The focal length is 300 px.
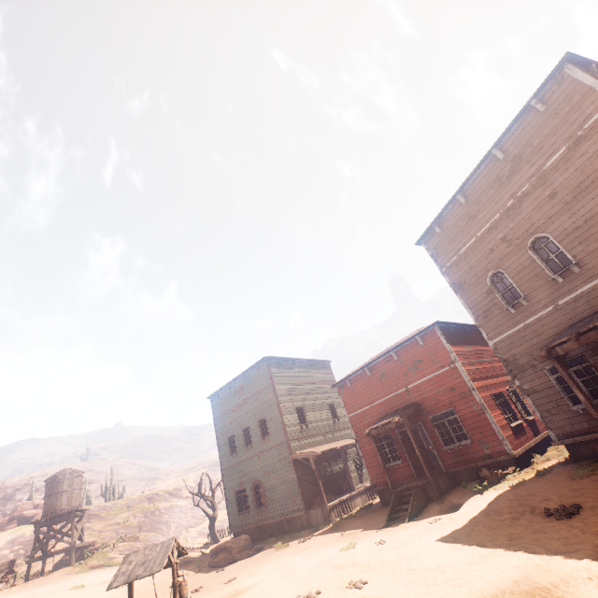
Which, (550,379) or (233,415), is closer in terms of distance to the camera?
(550,379)

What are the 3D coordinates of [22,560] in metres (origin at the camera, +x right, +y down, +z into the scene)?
(-25.94, 24.54, 28.09)

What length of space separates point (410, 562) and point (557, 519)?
3.73 meters

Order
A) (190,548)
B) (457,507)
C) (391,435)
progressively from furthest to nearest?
(190,548) → (391,435) → (457,507)

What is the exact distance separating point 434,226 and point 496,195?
3.14 metres

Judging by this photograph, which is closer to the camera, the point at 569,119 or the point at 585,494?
the point at 585,494

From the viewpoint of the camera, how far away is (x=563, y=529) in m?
6.73

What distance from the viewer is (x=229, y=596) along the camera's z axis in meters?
10.7

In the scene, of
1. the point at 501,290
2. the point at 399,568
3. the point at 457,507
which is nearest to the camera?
the point at 399,568

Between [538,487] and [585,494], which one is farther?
[538,487]

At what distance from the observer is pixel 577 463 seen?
1023 centimetres

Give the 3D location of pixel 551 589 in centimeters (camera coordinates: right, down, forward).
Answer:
(410, 471, 486)

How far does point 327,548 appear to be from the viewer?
12.0m

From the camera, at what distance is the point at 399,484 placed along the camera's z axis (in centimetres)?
1573

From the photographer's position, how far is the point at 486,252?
12.7 metres

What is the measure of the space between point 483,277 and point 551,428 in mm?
6137

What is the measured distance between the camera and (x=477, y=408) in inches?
523

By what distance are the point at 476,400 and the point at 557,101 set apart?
11618 mm

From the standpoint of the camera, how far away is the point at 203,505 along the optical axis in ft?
140

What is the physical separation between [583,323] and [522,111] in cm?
764

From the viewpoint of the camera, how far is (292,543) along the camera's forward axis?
15.8 metres

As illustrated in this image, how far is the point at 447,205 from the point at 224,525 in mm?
41905

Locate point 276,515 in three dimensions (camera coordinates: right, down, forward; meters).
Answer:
(-1.50, 14.16, 19.58)
